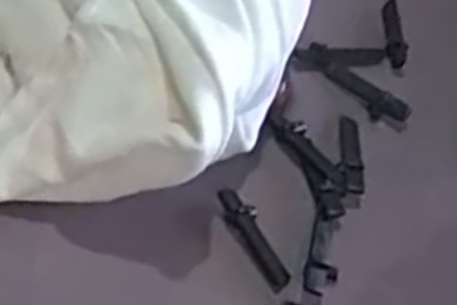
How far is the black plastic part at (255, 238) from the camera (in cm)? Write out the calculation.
Edge pixels: (221, 189), (288, 284)
True span ≈ 3.6 cm
Span in the image = √((288 - 221)² + (284 - 189)²) = 116 px
Focal length ≈ 940 px
Distance = focal length · true span / span in the image = 940 · 3.6 / 116 = 29.2 cm
